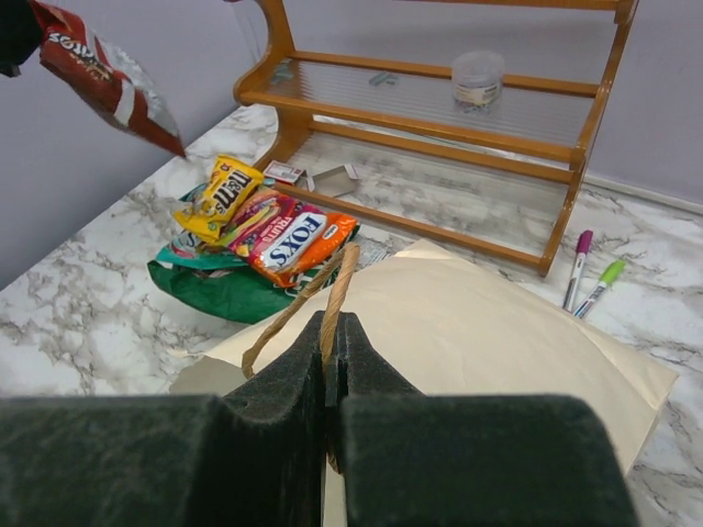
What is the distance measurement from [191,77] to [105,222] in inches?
13.23

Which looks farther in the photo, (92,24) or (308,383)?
(92,24)

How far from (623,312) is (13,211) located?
0.914 m

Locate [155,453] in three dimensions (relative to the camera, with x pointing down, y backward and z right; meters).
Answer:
(0.014, -0.031, -0.014)

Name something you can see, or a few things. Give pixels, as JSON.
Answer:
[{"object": "small clear cup", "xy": [479, 77]}]

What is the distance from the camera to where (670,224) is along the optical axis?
0.563 metres

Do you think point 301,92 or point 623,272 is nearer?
point 623,272

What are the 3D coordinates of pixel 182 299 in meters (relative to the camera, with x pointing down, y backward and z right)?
(0.040, -0.506, -0.200)

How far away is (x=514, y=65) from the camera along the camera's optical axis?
58.1 cm

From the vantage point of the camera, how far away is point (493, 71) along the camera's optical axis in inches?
19.20

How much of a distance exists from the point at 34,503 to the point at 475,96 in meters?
0.542

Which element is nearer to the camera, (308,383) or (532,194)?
(308,383)

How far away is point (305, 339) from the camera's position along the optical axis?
112mm

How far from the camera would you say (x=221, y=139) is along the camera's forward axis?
874mm

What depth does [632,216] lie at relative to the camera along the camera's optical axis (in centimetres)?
58.1

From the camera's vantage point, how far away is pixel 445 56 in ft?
2.083

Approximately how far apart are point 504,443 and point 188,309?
2.072 feet

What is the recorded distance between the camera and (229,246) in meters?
0.485
